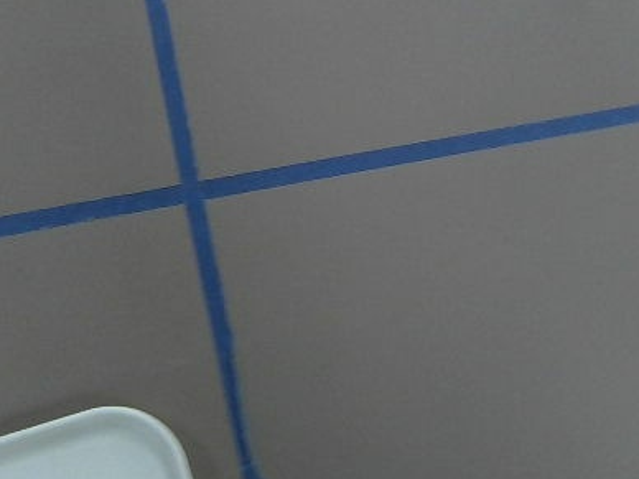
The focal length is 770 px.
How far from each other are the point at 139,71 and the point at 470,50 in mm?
175

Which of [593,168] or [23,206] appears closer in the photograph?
[23,206]

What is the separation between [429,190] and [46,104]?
7.76 inches

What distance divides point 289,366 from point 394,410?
0.06m

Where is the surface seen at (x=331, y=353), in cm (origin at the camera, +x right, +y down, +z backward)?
(0.6, 5.7, -38.8)

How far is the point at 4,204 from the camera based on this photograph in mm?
377

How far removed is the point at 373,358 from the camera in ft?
1.28

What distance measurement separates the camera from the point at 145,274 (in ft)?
1.25

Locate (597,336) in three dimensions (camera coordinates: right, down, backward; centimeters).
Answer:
(14.7, 5.2, -40.3)

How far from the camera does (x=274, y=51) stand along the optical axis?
1.301ft

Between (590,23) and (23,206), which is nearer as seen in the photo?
(23,206)

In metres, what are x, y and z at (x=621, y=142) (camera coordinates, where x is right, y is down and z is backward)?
(0.167, -0.053, -0.413)

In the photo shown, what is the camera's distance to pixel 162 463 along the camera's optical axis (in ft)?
1.22

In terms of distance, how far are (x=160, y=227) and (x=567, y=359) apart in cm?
22.0

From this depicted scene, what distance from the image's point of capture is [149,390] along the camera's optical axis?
377mm

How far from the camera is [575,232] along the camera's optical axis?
0.41 metres

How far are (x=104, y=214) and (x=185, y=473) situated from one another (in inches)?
5.08

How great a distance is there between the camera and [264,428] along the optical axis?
1.251 ft

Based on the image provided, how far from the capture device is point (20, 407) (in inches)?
14.60

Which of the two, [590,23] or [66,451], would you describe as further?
[590,23]

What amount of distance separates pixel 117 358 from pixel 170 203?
0.258 feet
